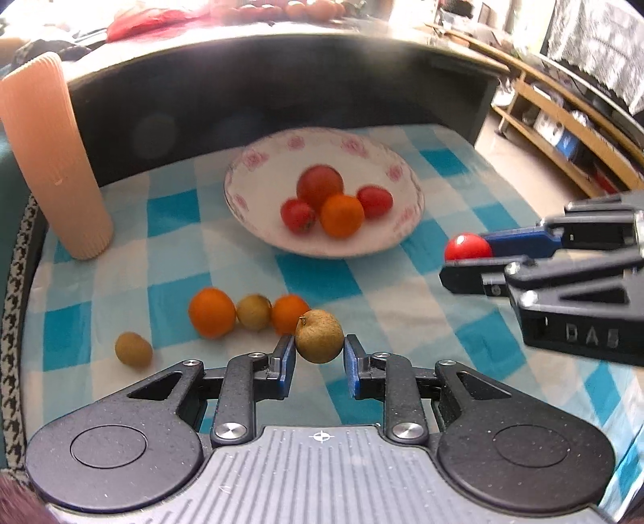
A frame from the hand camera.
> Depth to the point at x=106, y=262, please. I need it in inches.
I'd say 8.6 inches.
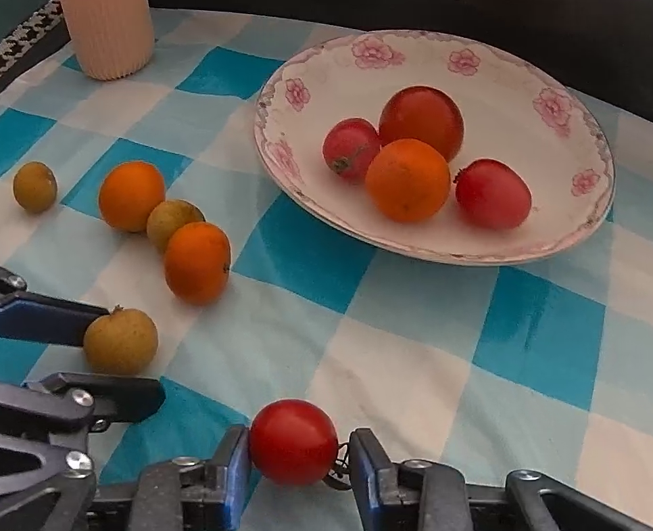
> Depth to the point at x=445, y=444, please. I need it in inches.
I'd say 6.6 inches.
